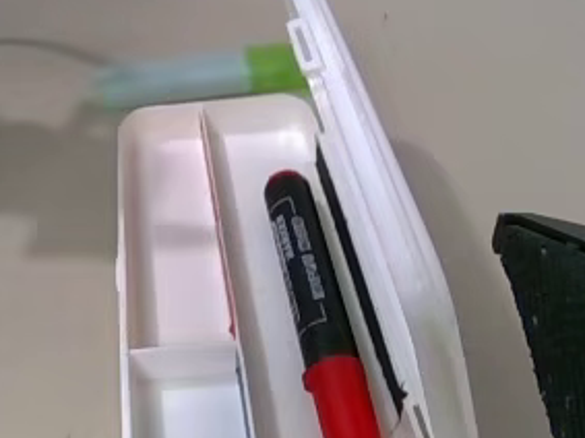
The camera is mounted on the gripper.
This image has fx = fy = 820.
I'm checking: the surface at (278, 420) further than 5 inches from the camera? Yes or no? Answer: Yes.
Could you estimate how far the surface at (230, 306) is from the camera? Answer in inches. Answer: 10.9
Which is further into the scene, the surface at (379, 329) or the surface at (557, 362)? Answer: surface at (379, 329)
